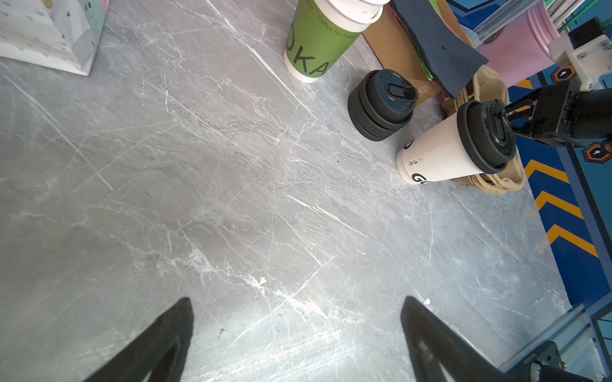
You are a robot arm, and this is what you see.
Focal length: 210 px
Input: Estimate the cup at (x=468, y=145)'s real width, not how big it looks in the image. Report lengths in cm. Round it. Write numbers in words.
Output: eight centimetres
Input: Which of the two, the cup at (x=468, y=145) or the cartoon-print paper bag, is further from the camera?
Output: the cup
Input: Using depth, how far is the cartoon-print paper bag at (x=49, y=31) from the cup at (x=468, y=145)? Report lengths in cm. Round it. Write numbers in words.
Output: thirty-nine centimetres
